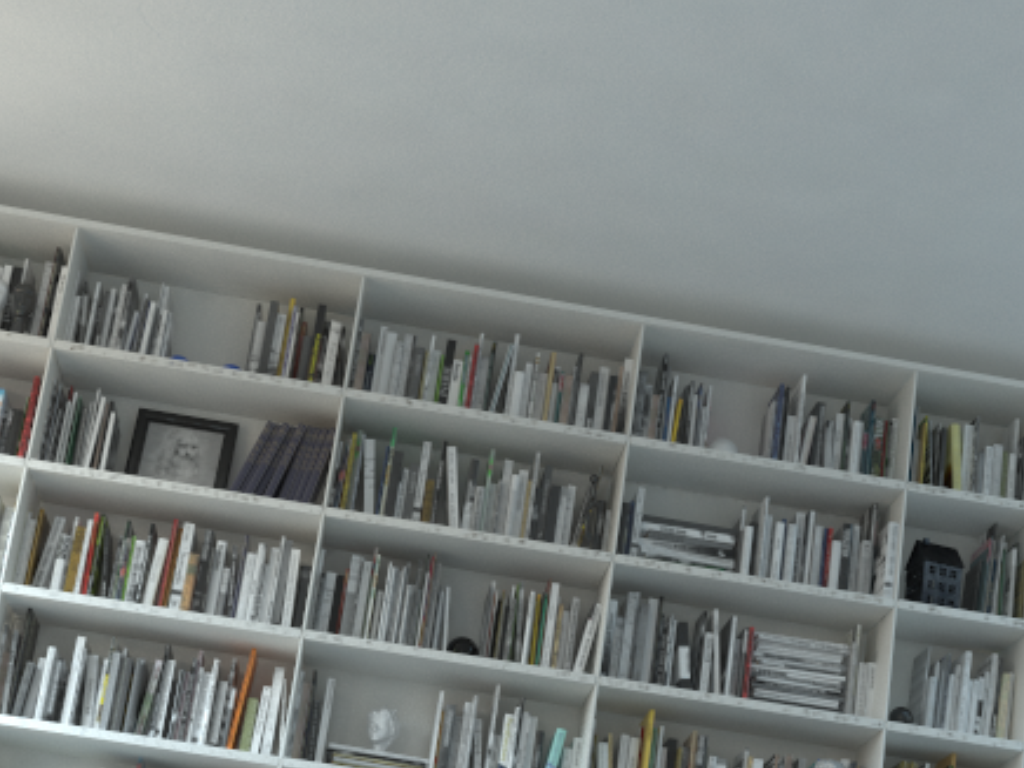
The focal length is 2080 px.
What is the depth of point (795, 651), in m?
6.206
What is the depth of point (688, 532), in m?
6.253
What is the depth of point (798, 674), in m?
6.186
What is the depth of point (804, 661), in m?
6.201
